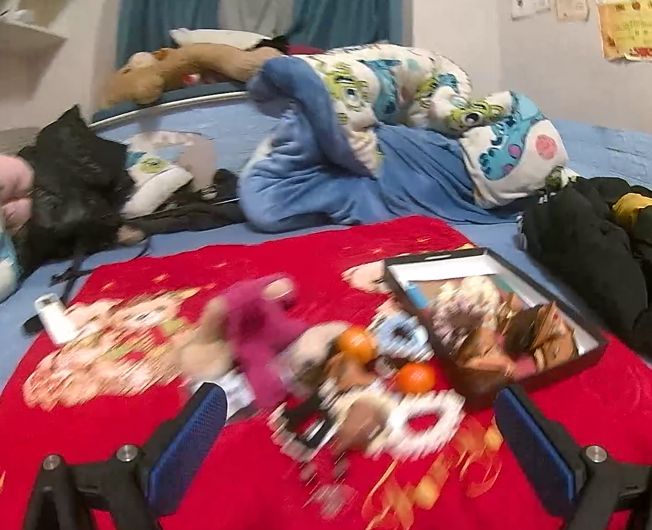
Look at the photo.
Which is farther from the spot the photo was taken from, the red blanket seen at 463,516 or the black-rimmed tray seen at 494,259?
The black-rimmed tray is further.
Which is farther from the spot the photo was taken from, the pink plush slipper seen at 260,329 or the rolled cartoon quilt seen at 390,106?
The rolled cartoon quilt is further.
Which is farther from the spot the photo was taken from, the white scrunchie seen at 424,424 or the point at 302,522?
The white scrunchie seen at 424,424 is further.
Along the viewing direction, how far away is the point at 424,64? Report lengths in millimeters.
Roughly 996 millimeters.
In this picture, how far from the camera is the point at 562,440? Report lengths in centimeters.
I'd say 5.7 centimeters.
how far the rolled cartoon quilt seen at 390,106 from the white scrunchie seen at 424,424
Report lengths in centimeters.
103.5 centimeters or so.
